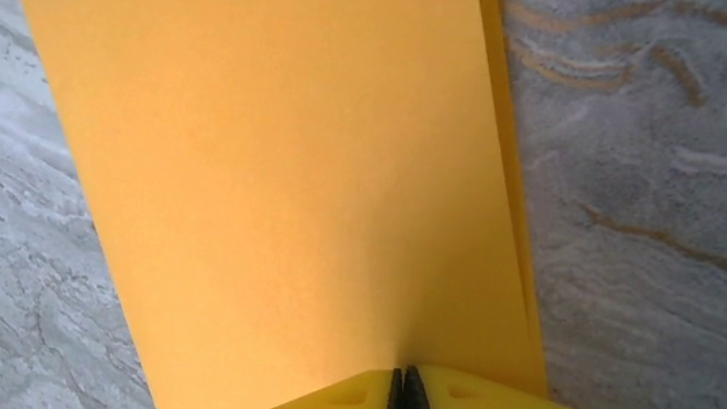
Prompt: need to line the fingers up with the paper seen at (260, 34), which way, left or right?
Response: left

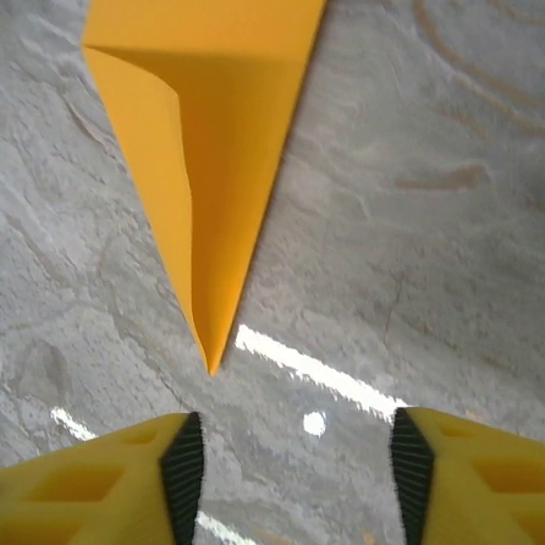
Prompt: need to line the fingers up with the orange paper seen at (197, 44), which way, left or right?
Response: left

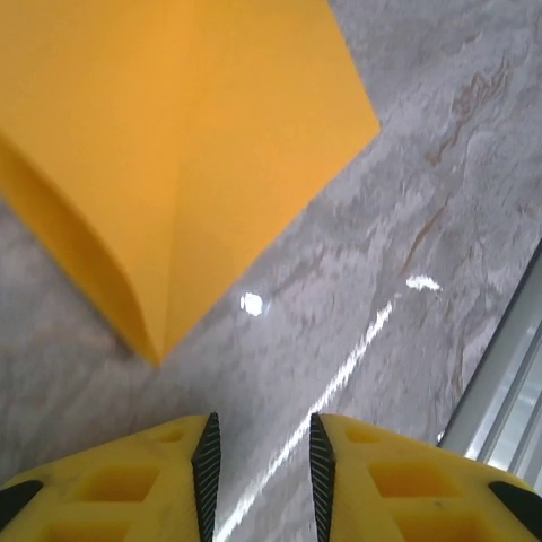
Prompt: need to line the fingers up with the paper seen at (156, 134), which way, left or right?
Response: left

